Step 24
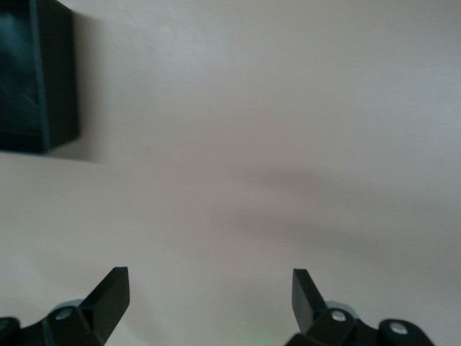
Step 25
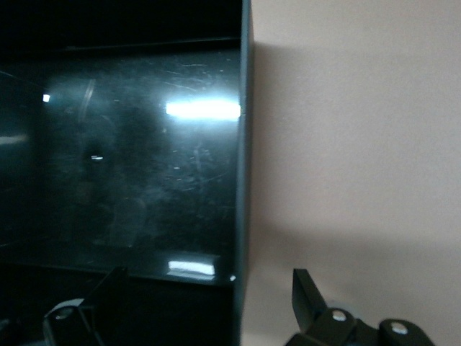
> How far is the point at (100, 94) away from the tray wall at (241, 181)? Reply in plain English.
Between the point at (100, 94) and the tray wall at (241, 181), the distance is 0.198 meters.
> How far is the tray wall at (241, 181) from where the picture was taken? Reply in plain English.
In this image, the depth of the tray wall at (241, 181) is roughly 0.158 meters.
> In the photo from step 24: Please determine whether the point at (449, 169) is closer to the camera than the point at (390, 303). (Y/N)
Y
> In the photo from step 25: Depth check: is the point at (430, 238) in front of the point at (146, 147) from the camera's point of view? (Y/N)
Y
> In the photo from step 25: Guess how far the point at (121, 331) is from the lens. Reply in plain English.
The distance between the lens and the point at (121, 331) is 0.196 meters.
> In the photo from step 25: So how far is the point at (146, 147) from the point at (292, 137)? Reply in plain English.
The point at (146, 147) and the point at (292, 137) sit about 0.137 meters from each other.
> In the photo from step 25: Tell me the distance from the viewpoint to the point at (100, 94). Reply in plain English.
The point at (100, 94) lies at roughly 0.276 meters from the camera.
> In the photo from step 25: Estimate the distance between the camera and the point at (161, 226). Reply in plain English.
Measured from the camera, the point at (161, 226) is 0.262 meters away.
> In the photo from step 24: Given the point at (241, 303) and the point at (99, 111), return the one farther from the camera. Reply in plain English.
Given the point at (241, 303) and the point at (99, 111), the farther one from the lens is the point at (241, 303).
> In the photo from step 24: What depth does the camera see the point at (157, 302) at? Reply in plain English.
From where the picture was taken, the point at (157, 302) is about 0.603 meters away.
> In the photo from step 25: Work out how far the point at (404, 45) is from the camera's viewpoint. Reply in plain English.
Seen from the camera, the point at (404, 45) lies at a depth of 0.223 meters.
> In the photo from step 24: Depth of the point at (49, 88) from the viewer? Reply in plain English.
In camera coordinates, the point at (49, 88) has a depth of 0.424 meters.
